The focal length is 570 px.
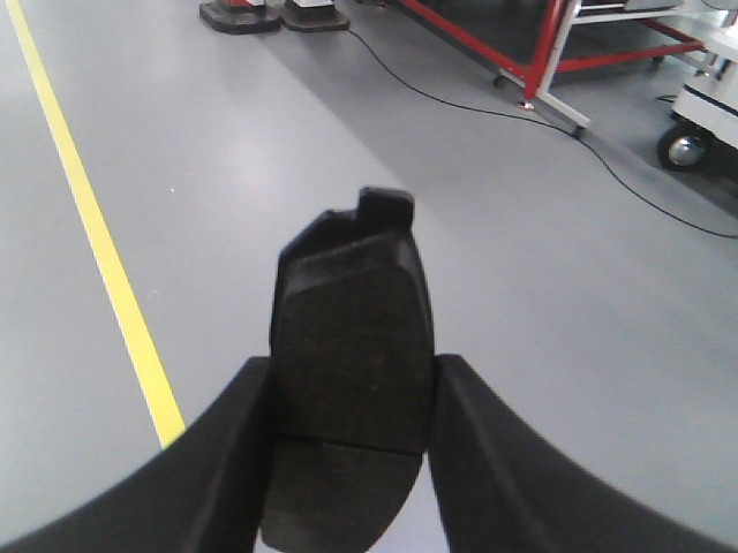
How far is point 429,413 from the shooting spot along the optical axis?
0.120 meters

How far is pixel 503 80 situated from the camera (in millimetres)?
2775

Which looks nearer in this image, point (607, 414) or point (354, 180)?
point (607, 414)

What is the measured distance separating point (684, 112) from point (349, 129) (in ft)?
4.308

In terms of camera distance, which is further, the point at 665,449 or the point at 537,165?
the point at 537,165

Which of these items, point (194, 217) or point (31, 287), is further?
point (194, 217)

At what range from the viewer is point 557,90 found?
285.4 cm

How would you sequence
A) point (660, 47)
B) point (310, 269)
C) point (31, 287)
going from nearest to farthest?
point (310, 269), point (31, 287), point (660, 47)

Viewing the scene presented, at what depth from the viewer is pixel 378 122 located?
2.369m

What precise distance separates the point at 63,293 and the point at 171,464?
5.079 ft

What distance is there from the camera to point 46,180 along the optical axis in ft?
5.905

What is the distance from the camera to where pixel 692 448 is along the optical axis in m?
1.340

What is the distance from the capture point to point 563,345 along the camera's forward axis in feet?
5.041

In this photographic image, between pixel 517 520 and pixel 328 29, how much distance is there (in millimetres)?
3257

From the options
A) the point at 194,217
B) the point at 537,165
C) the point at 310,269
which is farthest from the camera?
the point at 537,165

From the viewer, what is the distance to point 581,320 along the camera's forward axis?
1617mm

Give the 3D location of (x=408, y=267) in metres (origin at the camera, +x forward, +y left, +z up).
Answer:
(0.108, -0.010, -0.003)

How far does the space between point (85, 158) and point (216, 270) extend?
2.332 ft

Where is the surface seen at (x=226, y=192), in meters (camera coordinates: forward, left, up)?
(1.863, 0.421, 0.189)

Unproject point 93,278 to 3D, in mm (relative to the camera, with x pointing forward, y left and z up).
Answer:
(1505, 688, -74)

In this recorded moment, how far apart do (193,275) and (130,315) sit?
0.645 ft

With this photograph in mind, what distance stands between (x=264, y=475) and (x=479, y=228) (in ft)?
6.029

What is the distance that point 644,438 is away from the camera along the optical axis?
1345mm
